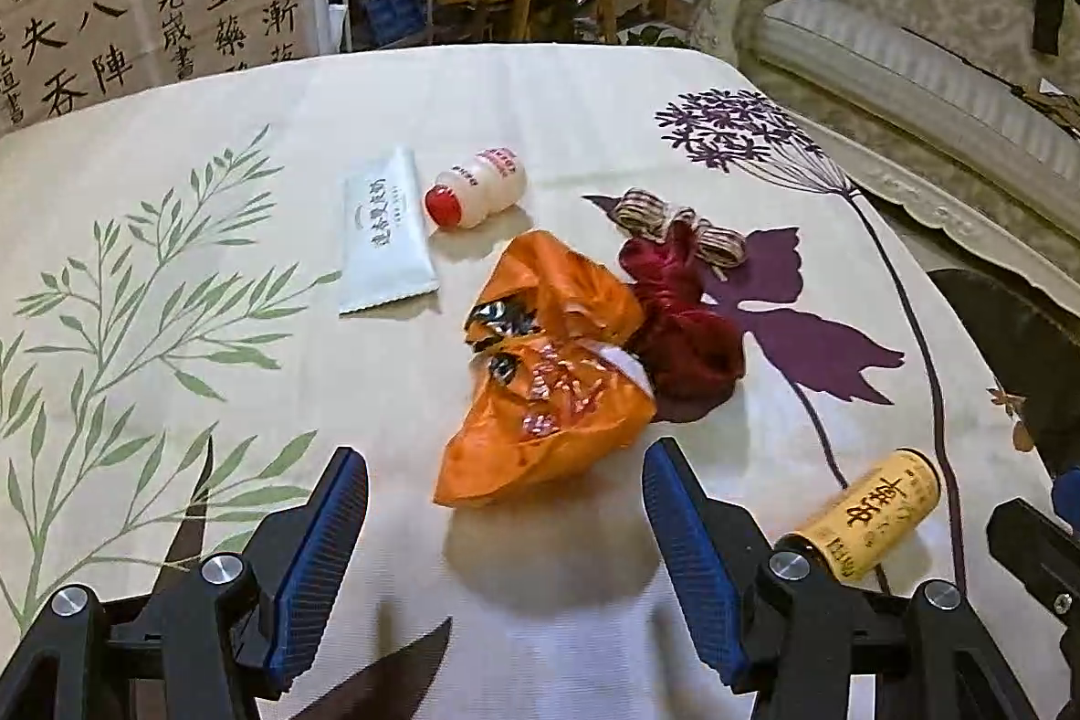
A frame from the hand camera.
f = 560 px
Q1. Check whether the width of the small red-capped bottle is under 1 centimetre.
1) No
2) Yes
A1. 1

Q2. Determine the length of the small red-capped bottle.
1) 4.3 centimetres
2) 8.7 centimetres
3) 2.1 centimetres
A2. 1

Q3. Which has the larger distance to the camera, the white packet or the orange wrapper?
1) the orange wrapper
2) the white packet
A3. 2

